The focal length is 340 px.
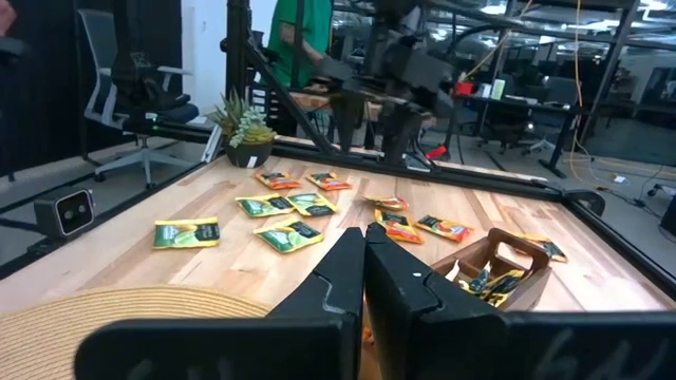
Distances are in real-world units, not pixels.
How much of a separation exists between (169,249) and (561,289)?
0.478m

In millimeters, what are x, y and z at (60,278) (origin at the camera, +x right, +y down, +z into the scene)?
(-269, 88, 333)

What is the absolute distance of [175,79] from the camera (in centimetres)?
292.6

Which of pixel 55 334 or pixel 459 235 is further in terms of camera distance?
pixel 459 235

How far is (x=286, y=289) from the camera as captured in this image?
1.188 feet

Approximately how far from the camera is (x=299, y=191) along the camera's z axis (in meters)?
0.609

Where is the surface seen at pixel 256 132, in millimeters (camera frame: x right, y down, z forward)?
(-155, -109, 669)

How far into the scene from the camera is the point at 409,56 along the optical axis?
35.4cm

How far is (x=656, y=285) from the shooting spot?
1.503ft

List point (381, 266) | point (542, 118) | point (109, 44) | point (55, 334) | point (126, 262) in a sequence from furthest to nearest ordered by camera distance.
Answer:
point (542, 118), point (109, 44), point (126, 262), point (55, 334), point (381, 266)

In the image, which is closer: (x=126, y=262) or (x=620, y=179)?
(x=126, y=262)

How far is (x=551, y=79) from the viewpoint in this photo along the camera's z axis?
3.717m

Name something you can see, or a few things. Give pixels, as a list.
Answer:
- brown wooden box (494, 267)

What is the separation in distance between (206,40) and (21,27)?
1.482m

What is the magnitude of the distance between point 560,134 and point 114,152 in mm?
4513

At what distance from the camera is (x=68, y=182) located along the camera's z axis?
239.6cm

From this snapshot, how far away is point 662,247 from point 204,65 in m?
4.215

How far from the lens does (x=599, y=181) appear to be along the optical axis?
3.794m
